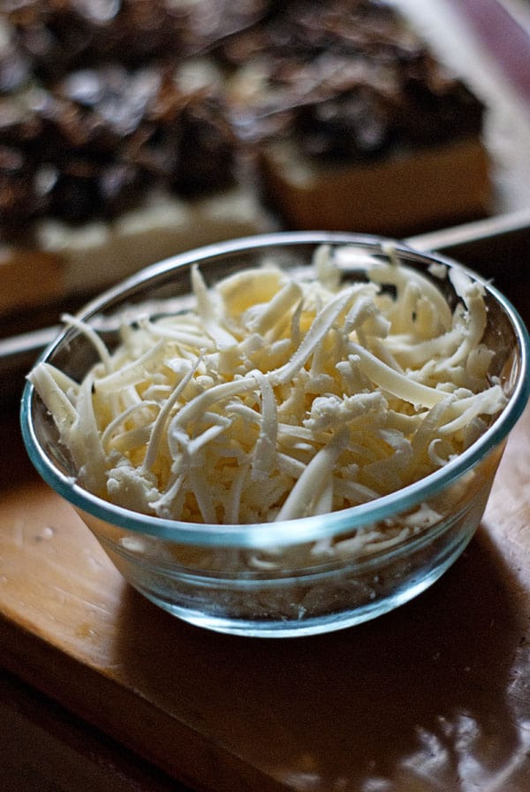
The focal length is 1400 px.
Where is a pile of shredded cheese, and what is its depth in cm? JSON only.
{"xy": [280, 392], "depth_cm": 33.9}
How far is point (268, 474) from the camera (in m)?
0.322
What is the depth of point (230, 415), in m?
0.329
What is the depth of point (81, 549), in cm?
38.4
